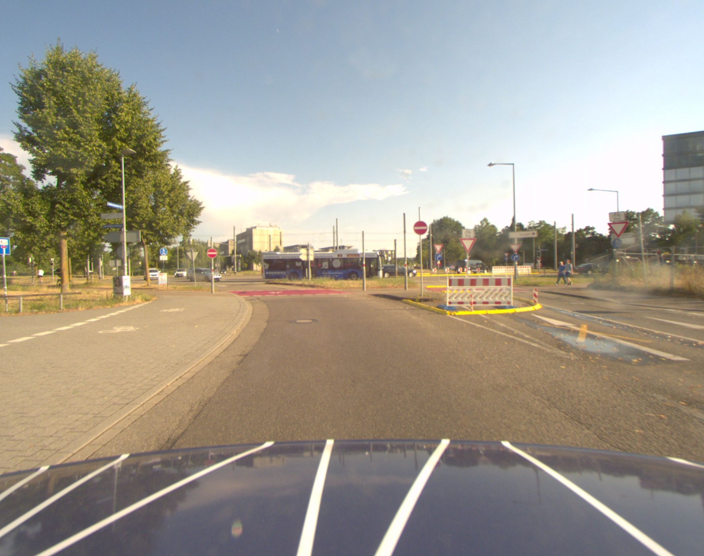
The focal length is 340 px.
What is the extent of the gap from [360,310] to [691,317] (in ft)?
33.3

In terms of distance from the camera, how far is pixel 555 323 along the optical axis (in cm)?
979

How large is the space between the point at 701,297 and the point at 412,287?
13.2 meters

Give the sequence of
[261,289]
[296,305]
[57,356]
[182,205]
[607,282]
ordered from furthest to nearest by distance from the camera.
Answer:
[182,205], [261,289], [607,282], [296,305], [57,356]

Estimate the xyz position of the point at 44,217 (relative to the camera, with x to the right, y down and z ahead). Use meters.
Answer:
(-13.47, -2.62, 13.96)

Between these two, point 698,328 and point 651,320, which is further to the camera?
point 651,320

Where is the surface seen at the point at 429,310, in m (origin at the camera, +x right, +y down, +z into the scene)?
(2.75, 1.16, 12.73)

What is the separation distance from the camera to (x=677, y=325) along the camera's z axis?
32.1 ft

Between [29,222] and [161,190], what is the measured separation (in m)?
12.3

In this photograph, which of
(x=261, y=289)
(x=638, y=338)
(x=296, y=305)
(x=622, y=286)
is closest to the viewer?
(x=638, y=338)

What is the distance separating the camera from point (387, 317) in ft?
36.8

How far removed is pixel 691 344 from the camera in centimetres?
750

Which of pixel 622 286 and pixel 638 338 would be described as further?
pixel 622 286

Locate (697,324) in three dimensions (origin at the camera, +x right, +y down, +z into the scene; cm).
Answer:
(923, 123, 987)

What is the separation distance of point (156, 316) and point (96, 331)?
2571 millimetres

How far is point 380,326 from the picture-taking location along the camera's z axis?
9617 millimetres

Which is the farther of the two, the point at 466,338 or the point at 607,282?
the point at 607,282

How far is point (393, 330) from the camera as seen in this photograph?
8906mm

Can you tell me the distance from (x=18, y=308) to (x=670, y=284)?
1065 inches

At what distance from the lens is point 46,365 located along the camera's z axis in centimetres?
573

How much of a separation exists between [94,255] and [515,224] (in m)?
78.7

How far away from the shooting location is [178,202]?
25.7 m

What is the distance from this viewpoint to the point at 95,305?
13437 mm
